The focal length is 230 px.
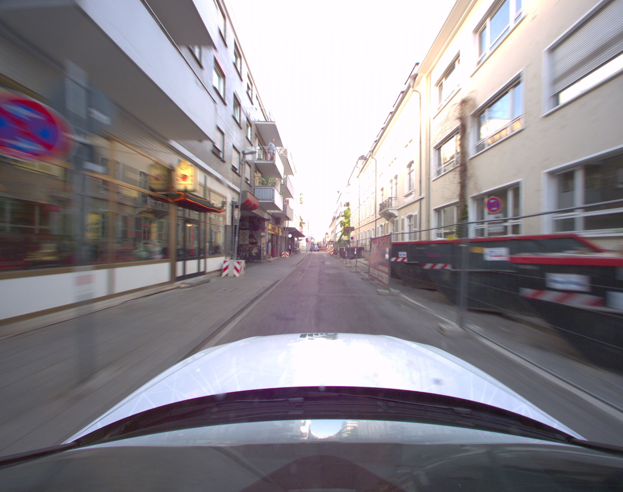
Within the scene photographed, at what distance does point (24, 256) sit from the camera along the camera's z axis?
14.4 ft

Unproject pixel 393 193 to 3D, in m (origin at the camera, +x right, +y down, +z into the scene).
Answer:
(7.35, -4.80, 22.14)

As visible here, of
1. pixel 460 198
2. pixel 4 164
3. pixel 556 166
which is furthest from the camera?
pixel 460 198

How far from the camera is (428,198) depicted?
15.2m

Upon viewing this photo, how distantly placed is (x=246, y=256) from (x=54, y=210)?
14679 millimetres

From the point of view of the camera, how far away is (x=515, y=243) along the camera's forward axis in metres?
5.49

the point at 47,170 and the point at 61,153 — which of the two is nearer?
the point at 61,153

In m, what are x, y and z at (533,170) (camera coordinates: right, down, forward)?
(7.34, -2.46, 7.87)

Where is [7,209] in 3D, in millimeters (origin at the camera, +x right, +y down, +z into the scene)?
(-4642, -515, 3504)

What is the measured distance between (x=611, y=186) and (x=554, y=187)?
241 centimetres

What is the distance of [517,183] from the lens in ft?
28.6

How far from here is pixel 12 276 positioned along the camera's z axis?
137 inches

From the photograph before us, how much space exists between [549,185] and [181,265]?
1224 centimetres

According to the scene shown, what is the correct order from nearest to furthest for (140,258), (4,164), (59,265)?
(4,164) → (59,265) → (140,258)

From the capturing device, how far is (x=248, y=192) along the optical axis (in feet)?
43.9

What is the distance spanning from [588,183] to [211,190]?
13.8 meters

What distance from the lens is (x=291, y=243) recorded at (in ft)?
126

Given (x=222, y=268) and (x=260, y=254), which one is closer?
(x=222, y=268)

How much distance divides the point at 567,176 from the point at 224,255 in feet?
44.9

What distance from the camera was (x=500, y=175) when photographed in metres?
9.31

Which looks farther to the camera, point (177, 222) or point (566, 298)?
point (177, 222)

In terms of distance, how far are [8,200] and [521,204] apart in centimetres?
1287

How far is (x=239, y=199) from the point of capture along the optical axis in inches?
526
